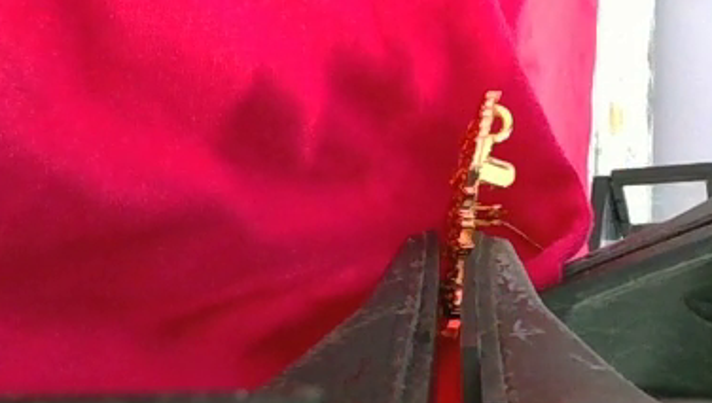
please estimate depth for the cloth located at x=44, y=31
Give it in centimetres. The cloth located at x=44, y=31 sits about 12.4 centimetres away.
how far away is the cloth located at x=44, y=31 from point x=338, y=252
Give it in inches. Looks like 2.8 inches.
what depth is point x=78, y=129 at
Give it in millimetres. Maybe 129 millimetres.
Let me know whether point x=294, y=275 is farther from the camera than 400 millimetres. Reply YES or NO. NO
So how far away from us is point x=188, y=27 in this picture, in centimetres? Looks like 14.1 centimetres.
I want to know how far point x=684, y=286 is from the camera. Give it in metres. Maybe 0.145 metres.
